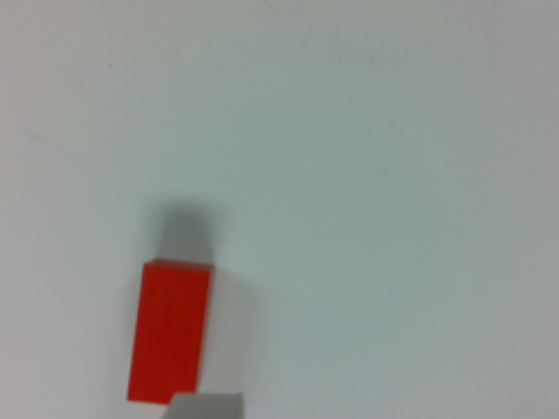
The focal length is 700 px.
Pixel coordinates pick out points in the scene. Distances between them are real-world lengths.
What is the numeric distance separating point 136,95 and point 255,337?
12.5cm

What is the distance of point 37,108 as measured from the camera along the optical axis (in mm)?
325

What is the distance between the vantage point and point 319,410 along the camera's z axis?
0.328 m

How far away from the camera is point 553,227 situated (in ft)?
1.070

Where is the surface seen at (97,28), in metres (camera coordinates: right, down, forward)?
(-0.083, -0.082, 0.325)

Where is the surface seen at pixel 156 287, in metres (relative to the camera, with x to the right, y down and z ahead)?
(-0.052, 0.033, 0.298)

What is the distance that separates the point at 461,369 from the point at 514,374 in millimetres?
24

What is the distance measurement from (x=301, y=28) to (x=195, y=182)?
85mm

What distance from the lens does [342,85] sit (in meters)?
0.326

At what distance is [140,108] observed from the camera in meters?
0.325

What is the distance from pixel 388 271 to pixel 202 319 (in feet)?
0.294

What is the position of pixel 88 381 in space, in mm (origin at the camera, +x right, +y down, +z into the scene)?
(-89, 80, 327)

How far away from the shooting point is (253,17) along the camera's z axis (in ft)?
1.068

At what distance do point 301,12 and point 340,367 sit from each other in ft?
0.542

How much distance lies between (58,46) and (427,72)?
16.9 centimetres

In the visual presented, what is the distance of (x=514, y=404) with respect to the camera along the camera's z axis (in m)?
0.328

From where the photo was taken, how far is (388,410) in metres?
0.328

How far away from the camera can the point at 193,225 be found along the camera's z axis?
1.069ft
